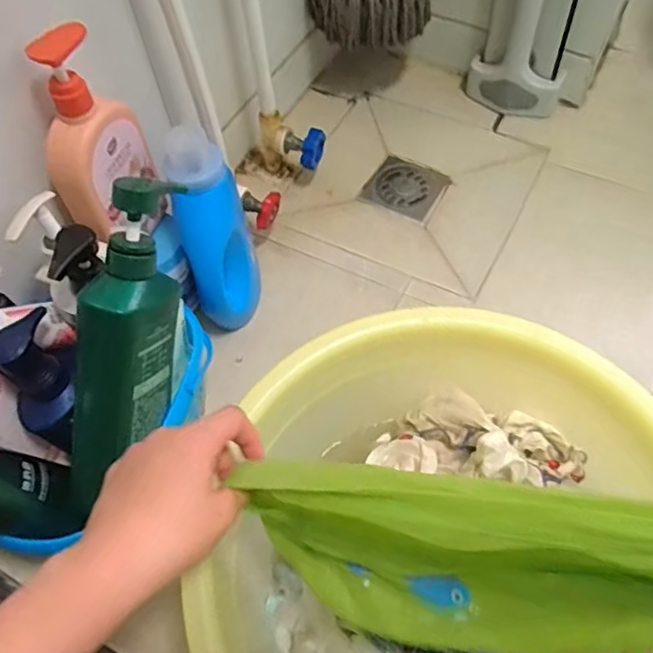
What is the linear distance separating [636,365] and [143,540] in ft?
1.879

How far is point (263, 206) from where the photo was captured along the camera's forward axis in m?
0.731

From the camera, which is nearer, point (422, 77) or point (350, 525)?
point (350, 525)

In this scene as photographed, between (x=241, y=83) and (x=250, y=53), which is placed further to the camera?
(x=241, y=83)

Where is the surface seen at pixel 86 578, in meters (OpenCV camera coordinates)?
(-0.121, 0.127, 0.300)

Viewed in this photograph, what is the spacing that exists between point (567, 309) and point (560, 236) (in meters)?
0.115

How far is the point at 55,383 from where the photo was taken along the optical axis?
18.91 inches

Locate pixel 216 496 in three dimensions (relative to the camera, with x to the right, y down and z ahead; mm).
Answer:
(-65, 101, 351)

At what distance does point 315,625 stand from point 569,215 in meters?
0.598

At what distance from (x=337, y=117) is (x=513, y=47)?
268mm

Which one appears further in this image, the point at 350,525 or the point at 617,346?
the point at 617,346

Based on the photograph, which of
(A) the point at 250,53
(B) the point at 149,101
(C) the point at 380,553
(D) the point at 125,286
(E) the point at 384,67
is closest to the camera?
(C) the point at 380,553

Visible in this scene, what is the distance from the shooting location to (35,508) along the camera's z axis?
1.575ft

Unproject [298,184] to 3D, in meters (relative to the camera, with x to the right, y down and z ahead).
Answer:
(-0.040, -0.202, 0.846)

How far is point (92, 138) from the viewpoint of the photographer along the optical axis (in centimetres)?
52.6

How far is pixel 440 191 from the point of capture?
838 millimetres

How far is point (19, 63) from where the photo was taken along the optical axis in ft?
1.616

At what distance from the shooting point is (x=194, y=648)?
0.394 m

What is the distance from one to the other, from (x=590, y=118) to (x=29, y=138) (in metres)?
0.761

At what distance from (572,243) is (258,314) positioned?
41.3 cm

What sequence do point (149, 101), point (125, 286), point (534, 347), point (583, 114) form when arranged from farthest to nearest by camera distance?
point (583, 114)
point (149, 101)
point (534, 347)
point (125, 286)

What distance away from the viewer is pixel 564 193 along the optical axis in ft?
2.670

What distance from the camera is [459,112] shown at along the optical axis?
91.6cm
